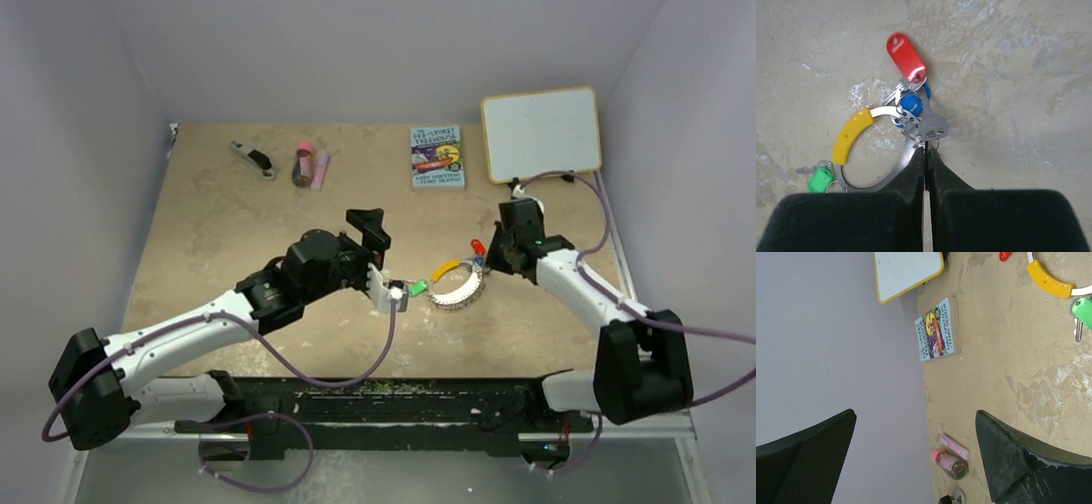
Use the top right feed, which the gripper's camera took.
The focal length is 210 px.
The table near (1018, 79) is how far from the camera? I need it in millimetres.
It's about 178 mm away.

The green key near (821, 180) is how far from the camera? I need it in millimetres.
It's about 240 mm away.

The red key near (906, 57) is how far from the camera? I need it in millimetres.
It's about 177 mm away.

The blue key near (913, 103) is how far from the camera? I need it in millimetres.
It's about 189 mm away.

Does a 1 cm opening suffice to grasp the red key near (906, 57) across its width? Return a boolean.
False

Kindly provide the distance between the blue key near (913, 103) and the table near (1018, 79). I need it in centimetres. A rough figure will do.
I'd say 9 cm.

